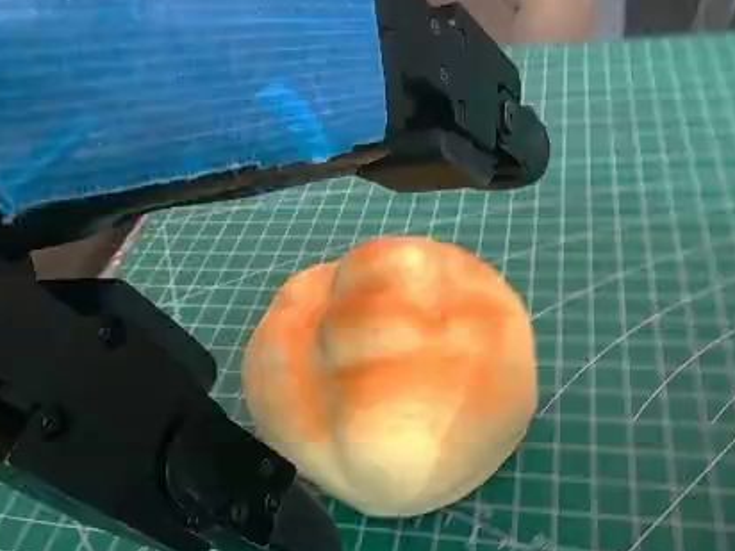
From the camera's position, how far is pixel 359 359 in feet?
0.544

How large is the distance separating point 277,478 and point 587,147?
23.0 centimetres

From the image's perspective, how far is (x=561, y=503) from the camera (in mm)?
177

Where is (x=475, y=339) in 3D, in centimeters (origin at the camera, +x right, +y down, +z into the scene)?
(2.6, 1.5, 16.8)

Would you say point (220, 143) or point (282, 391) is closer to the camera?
point (220, 143)

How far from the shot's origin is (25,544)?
0.195 meters

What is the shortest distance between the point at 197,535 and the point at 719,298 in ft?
0.606

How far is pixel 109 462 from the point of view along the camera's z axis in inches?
3.20

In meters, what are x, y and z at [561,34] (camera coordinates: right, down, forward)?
(0.491, -0.610, 1.758)

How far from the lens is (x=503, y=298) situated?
0.589 ft

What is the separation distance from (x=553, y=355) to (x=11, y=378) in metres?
0.169

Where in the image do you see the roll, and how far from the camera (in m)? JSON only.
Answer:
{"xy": [393, 371], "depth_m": 0.163}

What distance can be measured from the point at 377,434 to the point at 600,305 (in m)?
0.100

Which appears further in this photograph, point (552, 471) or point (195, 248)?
point (195, 248)

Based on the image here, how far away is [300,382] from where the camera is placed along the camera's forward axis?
17.2 centimetres

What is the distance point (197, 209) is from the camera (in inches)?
11.92

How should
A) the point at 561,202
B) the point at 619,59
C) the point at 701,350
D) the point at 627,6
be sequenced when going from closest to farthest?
the point at 701,350 → the point at 561,202 → the point at 619,59 → the point at 627,6

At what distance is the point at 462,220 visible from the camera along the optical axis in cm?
26.7
